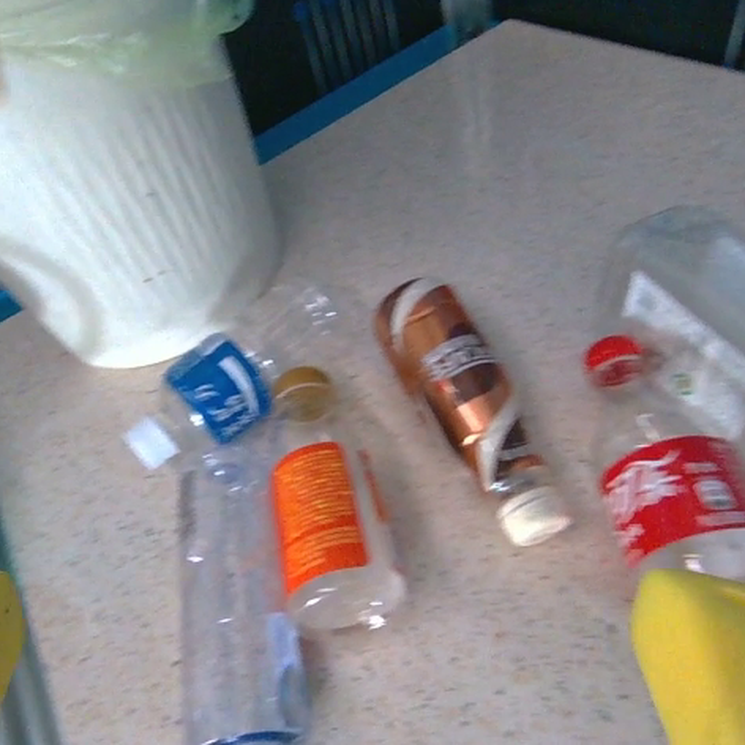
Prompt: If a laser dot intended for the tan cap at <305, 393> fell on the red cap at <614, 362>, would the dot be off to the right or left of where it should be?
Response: right

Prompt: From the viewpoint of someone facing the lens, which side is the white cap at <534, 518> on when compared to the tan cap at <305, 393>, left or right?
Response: left

